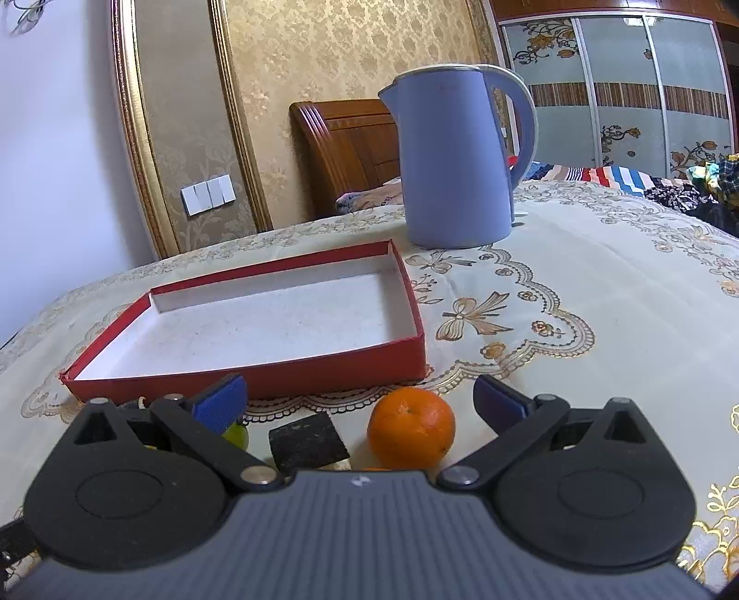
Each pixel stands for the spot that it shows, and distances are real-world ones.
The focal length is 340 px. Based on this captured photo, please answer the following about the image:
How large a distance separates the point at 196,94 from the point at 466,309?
1070mm

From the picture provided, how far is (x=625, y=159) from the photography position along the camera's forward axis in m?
2.358

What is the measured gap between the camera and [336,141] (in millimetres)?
1257

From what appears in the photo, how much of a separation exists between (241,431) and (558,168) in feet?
7.975

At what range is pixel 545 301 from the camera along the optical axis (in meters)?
0.261

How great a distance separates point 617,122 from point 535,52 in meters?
1.063

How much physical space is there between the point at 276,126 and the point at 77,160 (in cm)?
73.3

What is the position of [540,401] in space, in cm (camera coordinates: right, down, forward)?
(5.1, 3.1, 8.4)

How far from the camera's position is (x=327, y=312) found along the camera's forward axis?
0.317m

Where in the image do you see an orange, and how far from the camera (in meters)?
(410,427), 0.145 meters

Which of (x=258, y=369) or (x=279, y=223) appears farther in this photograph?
(x=279, y=223)

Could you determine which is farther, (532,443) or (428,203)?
(428,203)

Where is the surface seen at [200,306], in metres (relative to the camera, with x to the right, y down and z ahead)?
(-0.193, 0.017, 0.387)

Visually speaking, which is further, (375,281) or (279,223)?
(279,223)

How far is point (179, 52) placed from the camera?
31.27 inches

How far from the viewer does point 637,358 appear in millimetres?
173

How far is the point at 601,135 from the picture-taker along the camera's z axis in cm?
243.8

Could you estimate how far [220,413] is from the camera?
0.103 metres

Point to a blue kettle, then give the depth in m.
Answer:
(455, 157), 0.377 m
